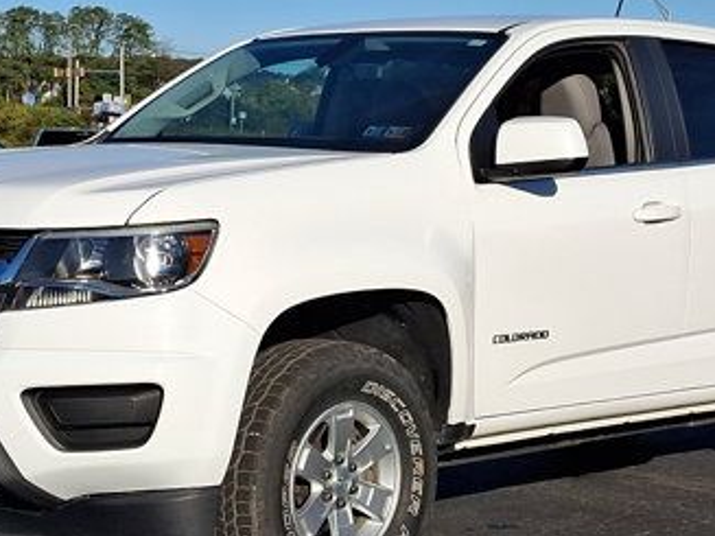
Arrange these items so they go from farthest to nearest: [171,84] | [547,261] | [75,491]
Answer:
[171,84] > [547,261] > [75,491]

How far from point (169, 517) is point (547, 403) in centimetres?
165

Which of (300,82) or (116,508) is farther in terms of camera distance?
(300,82)

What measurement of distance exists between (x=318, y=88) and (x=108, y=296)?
1822mm

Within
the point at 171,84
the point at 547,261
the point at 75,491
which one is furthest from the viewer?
the point at 171,84

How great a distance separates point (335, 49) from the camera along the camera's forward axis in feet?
22.7

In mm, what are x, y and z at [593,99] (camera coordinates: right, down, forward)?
(872, -622, 6900)

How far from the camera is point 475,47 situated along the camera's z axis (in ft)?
21.6

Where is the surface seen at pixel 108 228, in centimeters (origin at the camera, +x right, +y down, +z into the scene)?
(-69, -11, 520)

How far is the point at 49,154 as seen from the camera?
6208 mm

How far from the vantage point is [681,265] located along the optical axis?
22.1 ft

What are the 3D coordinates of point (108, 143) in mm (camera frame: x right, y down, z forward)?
(-902, -451, 6807)

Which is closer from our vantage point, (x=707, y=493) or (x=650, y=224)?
(x=650, y=224)

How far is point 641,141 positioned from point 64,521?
2705 mm

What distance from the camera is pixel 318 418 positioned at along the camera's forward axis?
5.55m

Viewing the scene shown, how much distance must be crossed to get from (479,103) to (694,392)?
148cm

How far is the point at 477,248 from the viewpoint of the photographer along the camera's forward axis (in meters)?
6.02

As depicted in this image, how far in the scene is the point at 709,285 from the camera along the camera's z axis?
6856 millimetres

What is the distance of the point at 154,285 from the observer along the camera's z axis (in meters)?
5.18

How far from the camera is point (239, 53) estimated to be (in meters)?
7.27

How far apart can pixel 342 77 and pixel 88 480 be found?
210 cm

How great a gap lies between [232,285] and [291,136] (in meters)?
1.33

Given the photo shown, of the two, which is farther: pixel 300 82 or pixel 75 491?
pixel 300 82
